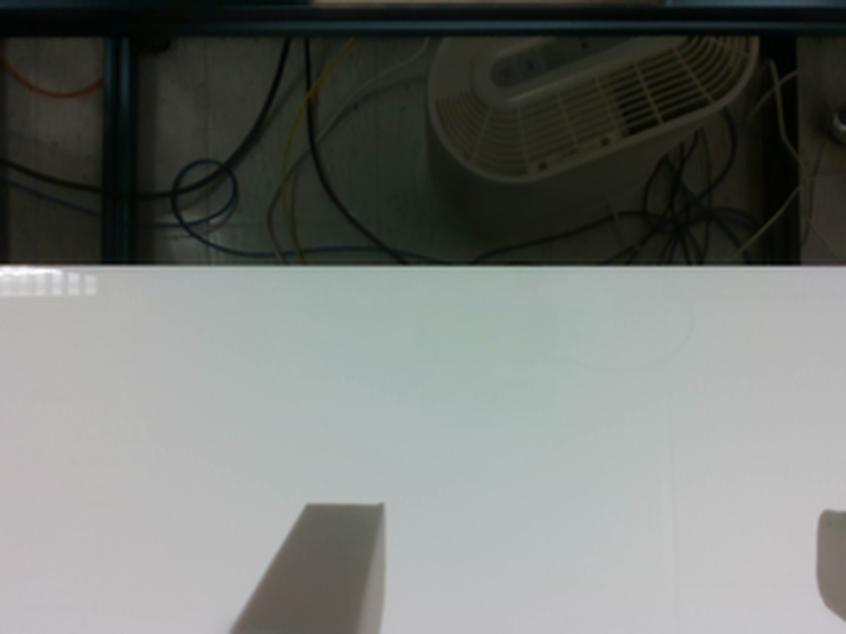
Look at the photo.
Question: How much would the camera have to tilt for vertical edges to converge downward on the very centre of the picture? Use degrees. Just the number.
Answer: 6

